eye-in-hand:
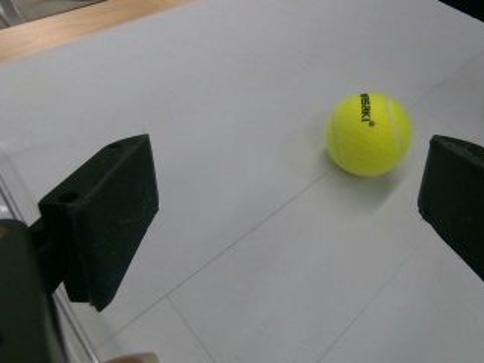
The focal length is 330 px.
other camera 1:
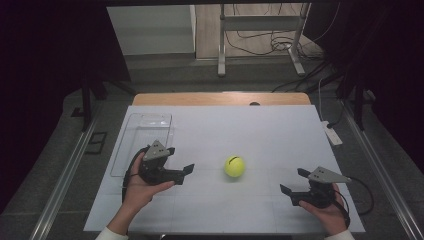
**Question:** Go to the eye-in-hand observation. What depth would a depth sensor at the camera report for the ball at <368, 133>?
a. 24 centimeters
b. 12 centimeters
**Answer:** a

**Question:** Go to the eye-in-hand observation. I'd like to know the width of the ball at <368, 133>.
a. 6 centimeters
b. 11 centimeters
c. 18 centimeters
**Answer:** a

